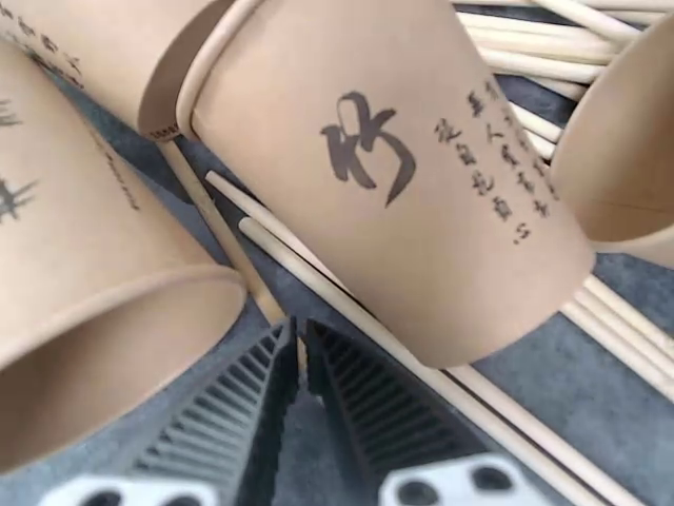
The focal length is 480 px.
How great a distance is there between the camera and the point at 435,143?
0.087 metres

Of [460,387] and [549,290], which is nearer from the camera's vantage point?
[549,290]

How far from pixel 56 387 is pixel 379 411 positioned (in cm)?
8.8

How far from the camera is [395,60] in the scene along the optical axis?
0.083 metres

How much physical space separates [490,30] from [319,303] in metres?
0.105

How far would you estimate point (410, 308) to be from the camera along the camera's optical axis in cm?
10.2

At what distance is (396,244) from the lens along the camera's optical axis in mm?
94

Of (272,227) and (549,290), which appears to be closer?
(549,290)

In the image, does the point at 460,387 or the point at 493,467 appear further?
the point at 460,387

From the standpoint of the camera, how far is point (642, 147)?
15.2 cm

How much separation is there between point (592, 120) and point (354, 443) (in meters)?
0.127

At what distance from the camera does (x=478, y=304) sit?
0.316 feet

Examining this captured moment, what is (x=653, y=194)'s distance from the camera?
0.496 feet

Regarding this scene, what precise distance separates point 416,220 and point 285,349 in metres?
0.050

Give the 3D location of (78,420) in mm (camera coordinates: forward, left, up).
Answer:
(125, 64, -45)

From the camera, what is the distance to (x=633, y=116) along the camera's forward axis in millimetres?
152

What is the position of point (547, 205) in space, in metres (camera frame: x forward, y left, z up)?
(0.097, -0.045, 0.009)
